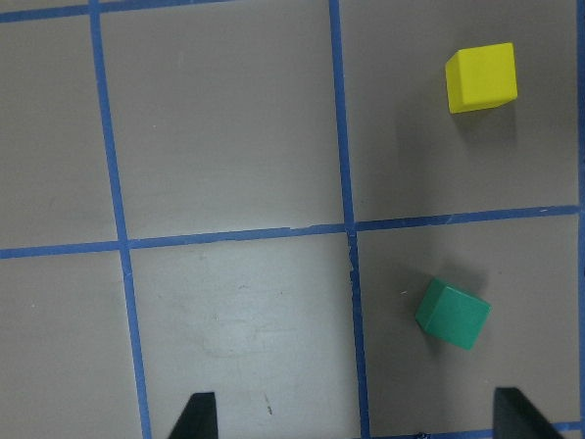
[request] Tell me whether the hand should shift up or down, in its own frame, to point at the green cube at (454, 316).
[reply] It's down.
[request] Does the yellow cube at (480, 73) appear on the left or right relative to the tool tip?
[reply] That's right.
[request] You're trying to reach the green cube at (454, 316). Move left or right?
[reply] Right, as far as I can tell.
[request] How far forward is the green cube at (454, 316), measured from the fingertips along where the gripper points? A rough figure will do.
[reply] 0.27 meters ahead.
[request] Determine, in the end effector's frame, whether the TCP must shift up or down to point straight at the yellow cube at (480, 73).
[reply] You'd move up.
